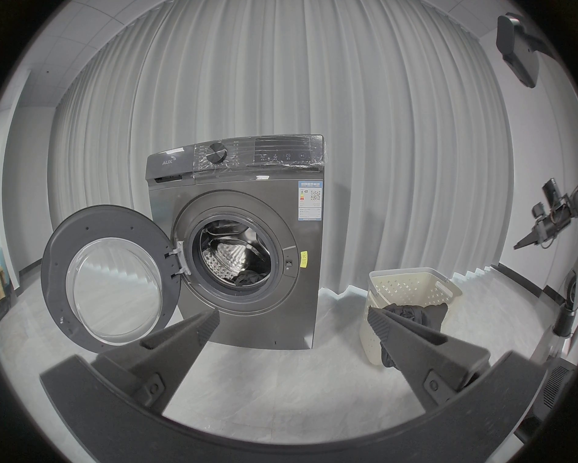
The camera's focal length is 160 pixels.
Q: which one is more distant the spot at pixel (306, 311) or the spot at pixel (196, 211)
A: The spot at pixel (306, 311).
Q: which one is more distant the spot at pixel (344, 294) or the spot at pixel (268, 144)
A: The spot at pixel (344, 294).
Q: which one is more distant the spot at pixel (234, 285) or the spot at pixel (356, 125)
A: The spot at pixel (356, 125).
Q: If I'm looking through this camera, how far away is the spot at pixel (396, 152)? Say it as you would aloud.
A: Seventy-four centimetres.
